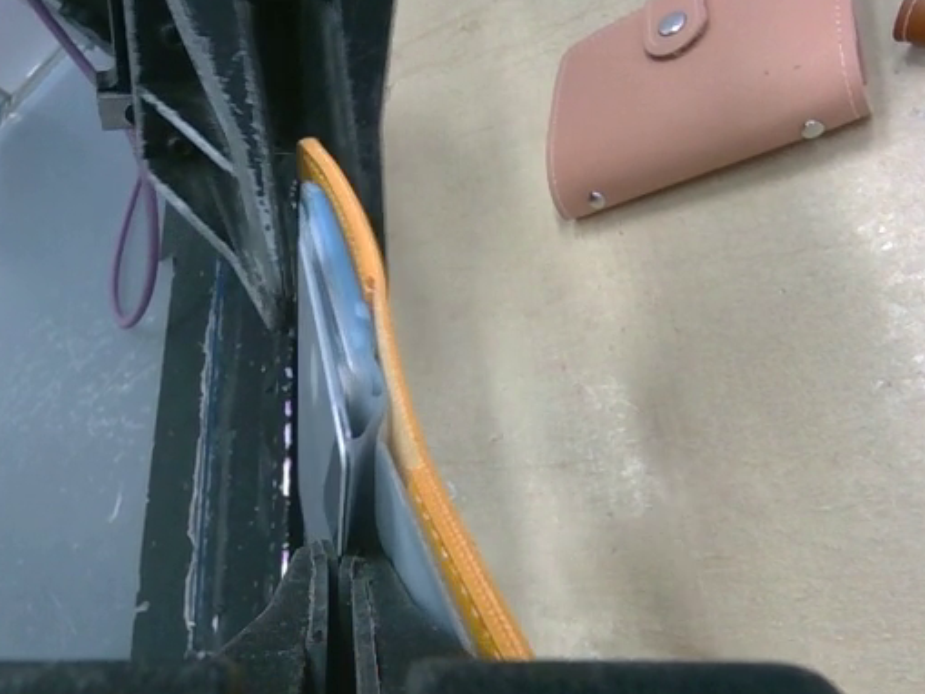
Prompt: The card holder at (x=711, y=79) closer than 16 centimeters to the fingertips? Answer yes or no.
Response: no

